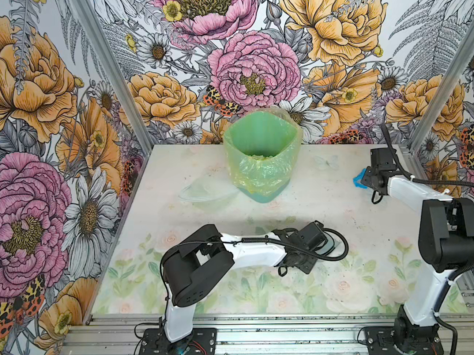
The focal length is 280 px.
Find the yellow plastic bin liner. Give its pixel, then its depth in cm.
(262, 146), 107.3 cm
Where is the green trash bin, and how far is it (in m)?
(263, 147), 1.072 m
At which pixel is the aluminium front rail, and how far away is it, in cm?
(247, 340), 76.4 cm
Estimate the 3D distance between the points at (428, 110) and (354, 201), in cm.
47.8
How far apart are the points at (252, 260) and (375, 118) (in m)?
0.867
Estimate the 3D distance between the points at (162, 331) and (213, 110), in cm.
77.7
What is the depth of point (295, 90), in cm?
105.5
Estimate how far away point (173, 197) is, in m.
1.057
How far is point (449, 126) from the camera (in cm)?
104.9
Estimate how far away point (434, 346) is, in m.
0.746
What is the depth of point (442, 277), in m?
0.559
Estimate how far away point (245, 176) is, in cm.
83.9
